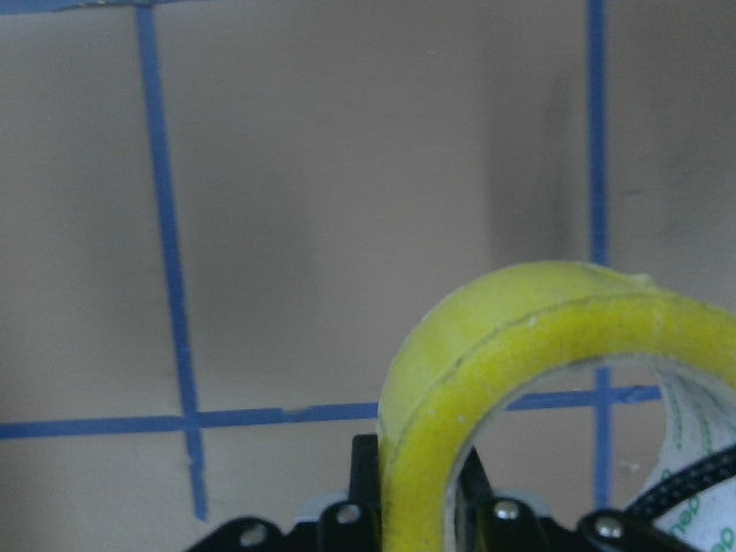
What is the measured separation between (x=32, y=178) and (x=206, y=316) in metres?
0.12

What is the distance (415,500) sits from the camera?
0.13 m

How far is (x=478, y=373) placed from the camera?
0.12 metres

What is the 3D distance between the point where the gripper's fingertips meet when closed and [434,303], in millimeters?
158

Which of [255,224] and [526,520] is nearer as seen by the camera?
[526,520]

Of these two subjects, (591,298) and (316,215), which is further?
(316,215)

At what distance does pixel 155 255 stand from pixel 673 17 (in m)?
0.31

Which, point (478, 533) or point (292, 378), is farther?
point (292, 378)

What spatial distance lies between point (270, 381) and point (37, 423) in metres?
0.14

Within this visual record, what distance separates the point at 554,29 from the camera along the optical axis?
288mm

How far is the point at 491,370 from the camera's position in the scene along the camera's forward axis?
12.1 centimetres

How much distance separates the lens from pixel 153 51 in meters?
0.29

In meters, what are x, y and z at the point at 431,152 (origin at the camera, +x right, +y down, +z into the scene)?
(0.034, -0.069, 0.298)

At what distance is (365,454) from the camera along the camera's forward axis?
0.462 ft

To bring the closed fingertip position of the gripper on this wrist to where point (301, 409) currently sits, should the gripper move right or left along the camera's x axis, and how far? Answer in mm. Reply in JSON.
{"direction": "left", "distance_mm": 53}

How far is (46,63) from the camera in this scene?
28.8cm

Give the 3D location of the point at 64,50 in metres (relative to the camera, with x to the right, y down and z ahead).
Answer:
(-0.165, -0.122, 0.287)

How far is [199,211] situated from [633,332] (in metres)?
0.24

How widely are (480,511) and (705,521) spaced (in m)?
0.09

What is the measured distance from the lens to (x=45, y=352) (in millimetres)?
311

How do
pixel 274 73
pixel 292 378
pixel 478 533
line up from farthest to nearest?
pixel 292 378
pixel 274 73
pixel 478 533

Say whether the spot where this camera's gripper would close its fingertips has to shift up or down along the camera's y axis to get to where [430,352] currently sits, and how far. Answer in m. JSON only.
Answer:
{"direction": "up", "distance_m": 0.038}

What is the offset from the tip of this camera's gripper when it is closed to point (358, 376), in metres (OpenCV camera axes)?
(-0.019, 0.002, 0.156)

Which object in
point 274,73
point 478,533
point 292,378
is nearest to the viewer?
point 478,533

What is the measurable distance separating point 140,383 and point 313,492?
0.401 ft

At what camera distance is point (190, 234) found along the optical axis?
0.992ft

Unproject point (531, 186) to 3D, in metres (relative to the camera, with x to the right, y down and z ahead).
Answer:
(0.091, -0.050, 0.301)
